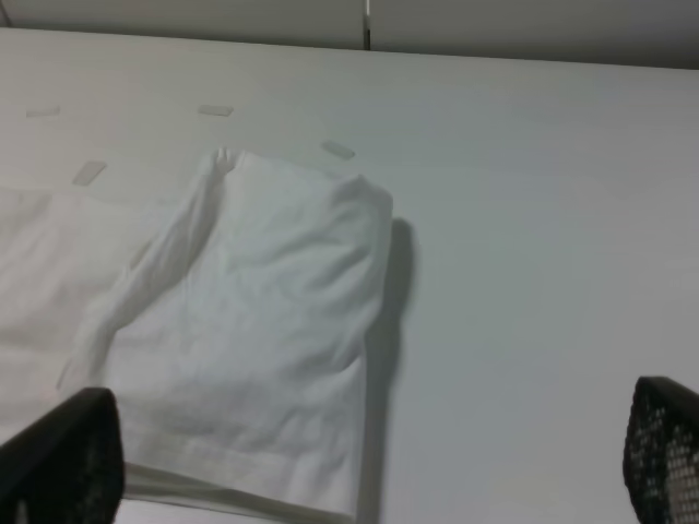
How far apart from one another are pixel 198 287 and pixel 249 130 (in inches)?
9.07

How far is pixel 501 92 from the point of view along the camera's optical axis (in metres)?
0.635

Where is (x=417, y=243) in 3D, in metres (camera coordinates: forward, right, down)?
(0.497, 0.049, -0.014)

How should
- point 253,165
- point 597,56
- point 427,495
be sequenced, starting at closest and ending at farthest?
point 427,495
point 253,165
point 597,56

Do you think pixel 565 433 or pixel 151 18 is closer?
pixel 565 433

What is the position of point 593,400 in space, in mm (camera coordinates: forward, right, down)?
(401, 144, 82)

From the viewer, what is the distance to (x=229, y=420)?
0.373 metres

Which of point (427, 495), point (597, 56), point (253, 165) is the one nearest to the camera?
point (427, 495)

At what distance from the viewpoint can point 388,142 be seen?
0.586m

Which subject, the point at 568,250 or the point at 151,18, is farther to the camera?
the point at 151,18

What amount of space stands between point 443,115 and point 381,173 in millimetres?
101

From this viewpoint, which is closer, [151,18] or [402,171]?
[402,171]

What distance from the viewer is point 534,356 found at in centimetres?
42.4

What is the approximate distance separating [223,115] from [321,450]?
1.183 feet

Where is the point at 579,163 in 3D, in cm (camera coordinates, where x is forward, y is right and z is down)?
(56.0, 19.0, -8.3)

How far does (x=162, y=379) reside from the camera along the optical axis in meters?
0.376

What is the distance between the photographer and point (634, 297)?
1.498ft

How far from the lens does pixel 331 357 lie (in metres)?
0.394

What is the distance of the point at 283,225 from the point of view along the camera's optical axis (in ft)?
1.446

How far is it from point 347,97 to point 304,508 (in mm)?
402

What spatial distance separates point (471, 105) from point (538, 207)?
14.8 cm

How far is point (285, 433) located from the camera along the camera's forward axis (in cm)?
37.3

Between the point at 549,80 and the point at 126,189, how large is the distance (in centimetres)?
40.5
